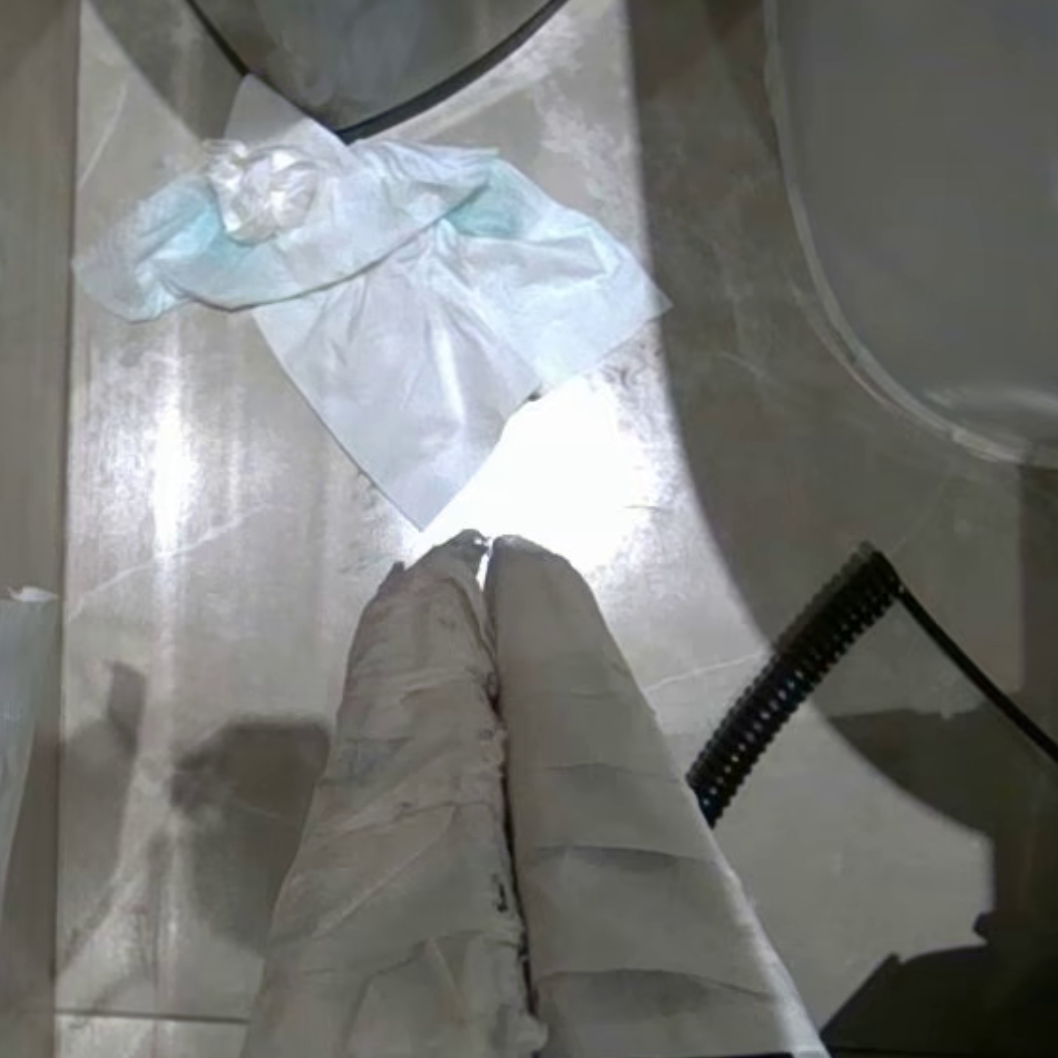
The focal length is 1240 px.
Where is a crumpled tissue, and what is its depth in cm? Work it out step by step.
Location: (375, 278)
Edges: (204, 163), (536, 395)
Apparent size = √((536 - 204)² + (395 - 163)²) = 405 px
True size ≈ 19.5 cm
Distance = focal length × true size / apparent size = 1240 × 19.5 / 405 = 59.7 cm
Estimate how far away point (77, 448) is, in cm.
60.9
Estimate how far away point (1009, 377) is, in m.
0.515
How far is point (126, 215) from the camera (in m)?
0.603
